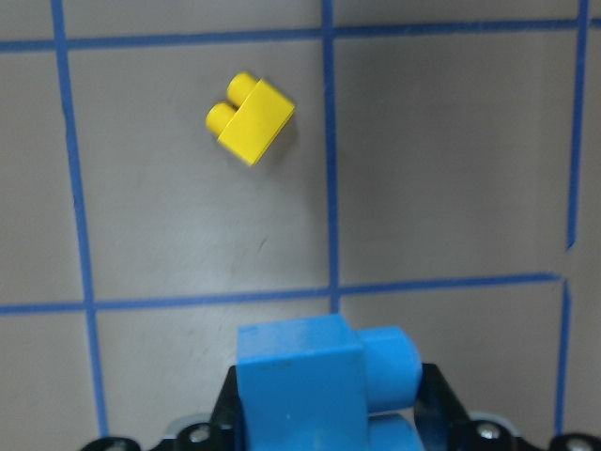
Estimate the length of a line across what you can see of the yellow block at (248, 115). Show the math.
True size ≈ 6.5 cm
Endpoints: (226, 146), (271, 85)
Apparent size = √((271 - 226)² + (146 - 85)²) = 76 px
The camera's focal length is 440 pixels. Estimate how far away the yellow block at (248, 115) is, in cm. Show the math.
Distance = focal length · true size / apparent size = 440 · 6.5 / 76 = 37.6 cm
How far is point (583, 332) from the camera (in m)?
0.458
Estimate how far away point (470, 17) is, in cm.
40.3
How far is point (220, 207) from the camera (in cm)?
41.9
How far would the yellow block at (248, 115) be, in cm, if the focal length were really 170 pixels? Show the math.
Distance = focal length · true size / apparent size = 170 · 6.5 / 76 = 14.5 cm
